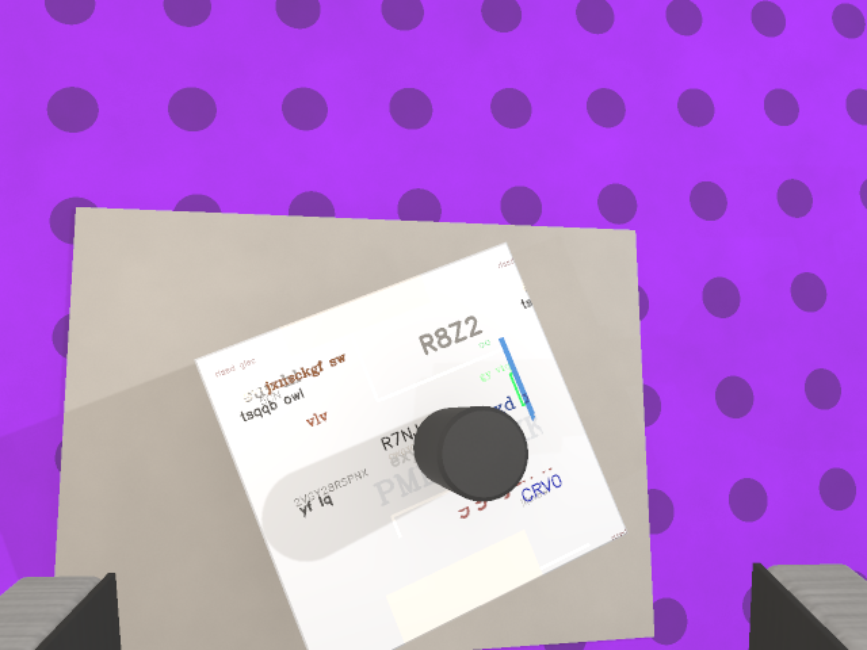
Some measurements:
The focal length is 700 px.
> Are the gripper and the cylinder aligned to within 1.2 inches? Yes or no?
Yes
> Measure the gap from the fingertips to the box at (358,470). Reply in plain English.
It's 5.9 inches.
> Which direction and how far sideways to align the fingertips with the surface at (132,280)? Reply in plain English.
5.8 inches left to line up with the surface at (132,280).
